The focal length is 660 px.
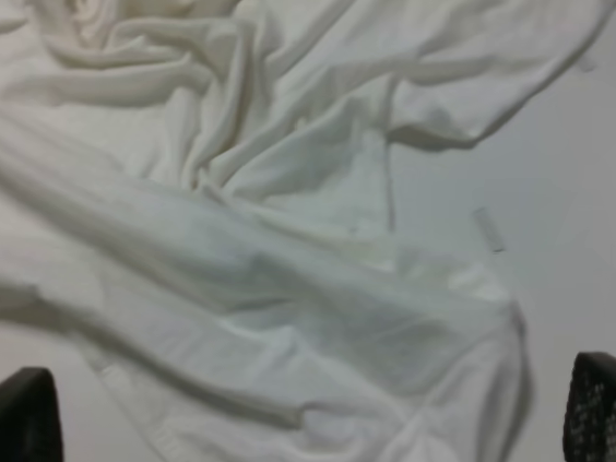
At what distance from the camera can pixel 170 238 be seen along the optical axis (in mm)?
381

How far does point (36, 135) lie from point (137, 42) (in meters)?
0.09

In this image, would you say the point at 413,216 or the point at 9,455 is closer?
the point at 9,455

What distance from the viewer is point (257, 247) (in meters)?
0.37

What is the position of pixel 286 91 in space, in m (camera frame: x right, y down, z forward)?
(-0.014, -0.090, 0.425)

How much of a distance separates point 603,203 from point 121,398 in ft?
0.96

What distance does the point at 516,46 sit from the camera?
0.43 m

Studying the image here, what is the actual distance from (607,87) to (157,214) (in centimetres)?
28.7

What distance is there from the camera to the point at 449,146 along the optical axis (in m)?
0.40

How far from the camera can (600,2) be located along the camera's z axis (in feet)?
1.47

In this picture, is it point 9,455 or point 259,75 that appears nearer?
point 9,455

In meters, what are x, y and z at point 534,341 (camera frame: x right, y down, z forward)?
(0.120, 0.058, 0.353)

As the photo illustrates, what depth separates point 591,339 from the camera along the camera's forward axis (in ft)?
1.16

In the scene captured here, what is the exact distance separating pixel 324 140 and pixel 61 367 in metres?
0.20

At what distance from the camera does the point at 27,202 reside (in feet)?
1.32

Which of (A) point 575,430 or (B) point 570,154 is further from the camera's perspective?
(B) point 570,154

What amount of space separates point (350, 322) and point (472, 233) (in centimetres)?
8.9

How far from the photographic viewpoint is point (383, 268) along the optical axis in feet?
1.22

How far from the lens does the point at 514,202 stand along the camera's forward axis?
38.7 centimetres

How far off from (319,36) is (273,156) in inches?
3.82

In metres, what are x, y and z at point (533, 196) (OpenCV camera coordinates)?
(0.131, -0.020, 0.388)
